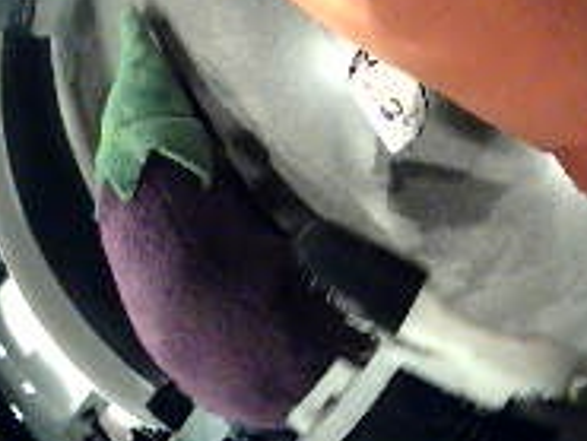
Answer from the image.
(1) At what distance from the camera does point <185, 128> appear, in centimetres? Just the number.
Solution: 9.0
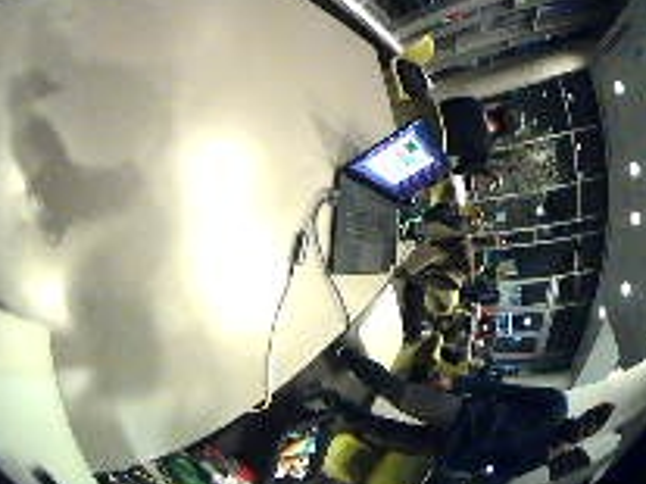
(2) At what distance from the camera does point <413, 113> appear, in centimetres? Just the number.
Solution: 117.0
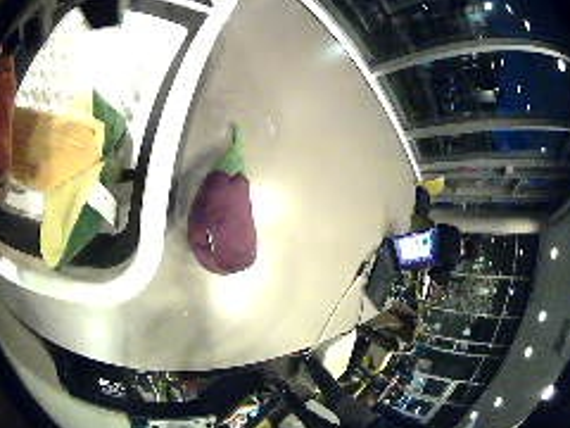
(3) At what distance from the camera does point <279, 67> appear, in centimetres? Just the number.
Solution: 30.5
